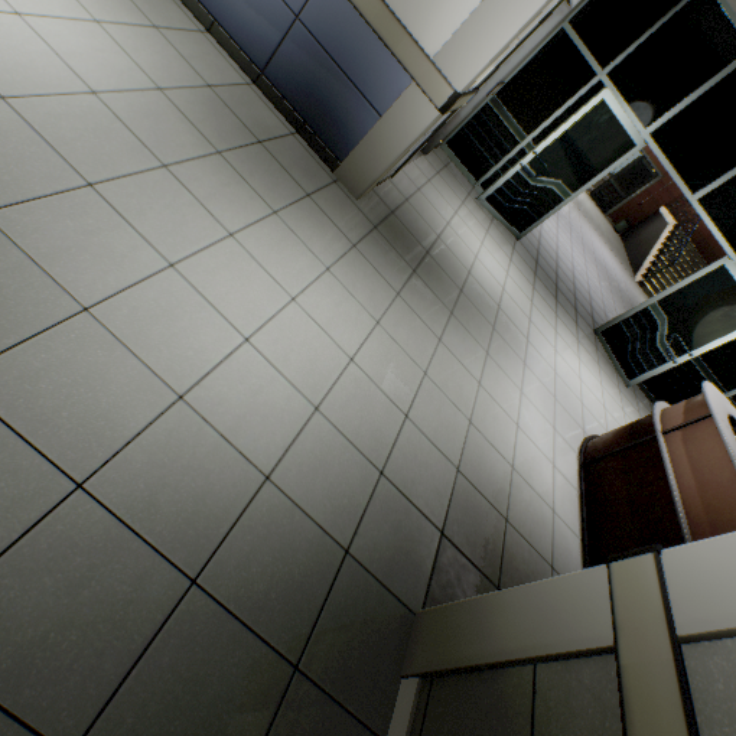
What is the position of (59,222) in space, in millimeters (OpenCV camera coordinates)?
(-1293, -615, 1957)

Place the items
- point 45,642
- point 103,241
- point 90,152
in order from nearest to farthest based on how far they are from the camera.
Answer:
point 45,642, point 103,241, point 90,152

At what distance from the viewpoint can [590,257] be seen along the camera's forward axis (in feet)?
34.8

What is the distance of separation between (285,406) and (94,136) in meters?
1.66

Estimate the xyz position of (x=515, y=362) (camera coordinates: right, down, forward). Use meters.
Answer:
(1.46, -0.06, 4.51)

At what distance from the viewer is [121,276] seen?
2034 mm

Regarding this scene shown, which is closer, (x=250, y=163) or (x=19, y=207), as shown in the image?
(x=19, y=207)

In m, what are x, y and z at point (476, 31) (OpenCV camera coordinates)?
(0.74, -2.27, 2.98)

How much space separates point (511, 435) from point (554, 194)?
4.18 m

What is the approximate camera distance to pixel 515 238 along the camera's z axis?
22.4 feet

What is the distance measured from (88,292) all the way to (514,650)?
2.13 m

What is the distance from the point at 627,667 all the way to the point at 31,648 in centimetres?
166

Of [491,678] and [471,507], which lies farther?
[471,507]

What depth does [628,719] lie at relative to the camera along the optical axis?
1.26 meters

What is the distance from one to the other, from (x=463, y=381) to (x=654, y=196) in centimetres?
1787

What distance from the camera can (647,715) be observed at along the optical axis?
4.05 ft

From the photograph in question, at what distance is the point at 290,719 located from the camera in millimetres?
1656

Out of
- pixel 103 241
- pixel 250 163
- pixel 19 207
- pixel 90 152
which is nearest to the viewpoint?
pixel 19 207

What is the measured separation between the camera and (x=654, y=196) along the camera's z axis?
55.3ft

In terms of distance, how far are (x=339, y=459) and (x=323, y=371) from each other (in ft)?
1.68

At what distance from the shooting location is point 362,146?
143 inches

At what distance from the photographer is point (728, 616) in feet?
4.17

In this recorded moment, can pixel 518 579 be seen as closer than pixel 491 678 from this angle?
No
